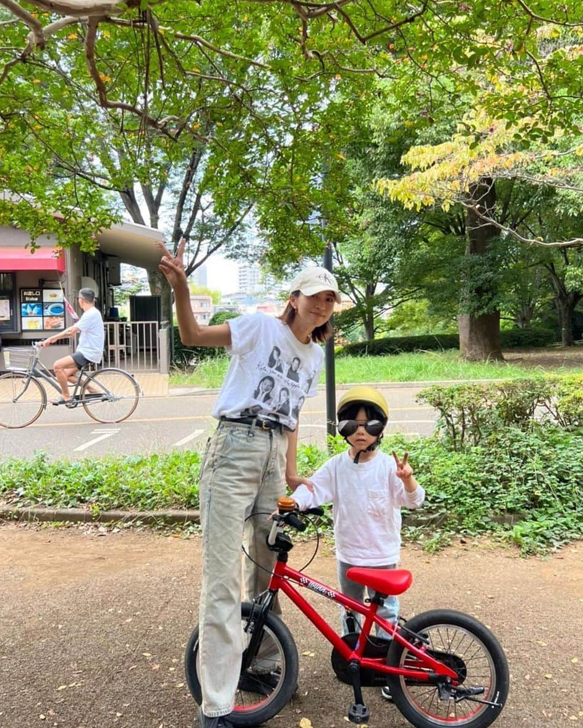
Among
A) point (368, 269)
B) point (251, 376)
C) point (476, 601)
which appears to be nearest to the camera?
point (251, 376)

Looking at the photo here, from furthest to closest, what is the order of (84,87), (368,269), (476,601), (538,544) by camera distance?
(368,269) → (84,87) → (538,544) → (476,601)

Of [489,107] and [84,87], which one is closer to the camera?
[489,107]

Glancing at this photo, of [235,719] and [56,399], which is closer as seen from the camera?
[235,719]

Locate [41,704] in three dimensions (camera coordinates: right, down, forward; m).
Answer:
(-1.12, 1.54, 2.71)

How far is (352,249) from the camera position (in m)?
21.7

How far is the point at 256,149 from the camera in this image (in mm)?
4718

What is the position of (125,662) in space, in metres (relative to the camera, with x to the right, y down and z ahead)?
(-0.85, 1.52, 3.05)

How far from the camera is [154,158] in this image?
6.73m

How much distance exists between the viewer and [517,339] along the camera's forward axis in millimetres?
26479

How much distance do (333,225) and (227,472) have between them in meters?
2.90

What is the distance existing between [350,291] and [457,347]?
20.6ft

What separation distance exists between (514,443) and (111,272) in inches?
930

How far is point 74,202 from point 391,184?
6721 millimetres

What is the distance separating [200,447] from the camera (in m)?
7.46

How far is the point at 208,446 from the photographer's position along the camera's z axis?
96.1 inches

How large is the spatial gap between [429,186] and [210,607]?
988 centimetres

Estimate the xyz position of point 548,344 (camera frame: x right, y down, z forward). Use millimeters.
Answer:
(11812, -906, 27101)

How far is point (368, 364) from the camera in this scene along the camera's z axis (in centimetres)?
1699

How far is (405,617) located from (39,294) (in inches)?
616

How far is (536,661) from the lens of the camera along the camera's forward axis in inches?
115

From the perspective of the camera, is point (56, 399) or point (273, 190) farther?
point (56, 399)

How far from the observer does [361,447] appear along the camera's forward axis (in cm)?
255
